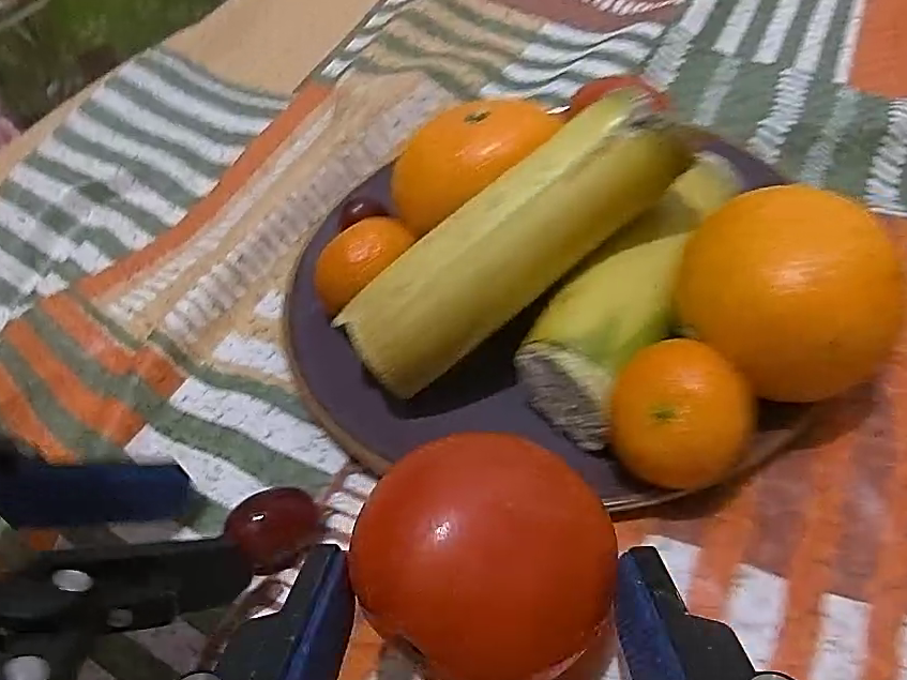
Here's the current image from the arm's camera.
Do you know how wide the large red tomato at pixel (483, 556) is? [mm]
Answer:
47mm
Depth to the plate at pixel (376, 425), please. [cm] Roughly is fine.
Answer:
19cm
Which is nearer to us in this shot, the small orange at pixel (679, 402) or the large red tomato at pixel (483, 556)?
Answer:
The large red tomato
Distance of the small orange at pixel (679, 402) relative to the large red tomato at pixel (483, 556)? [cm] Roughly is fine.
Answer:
6cm
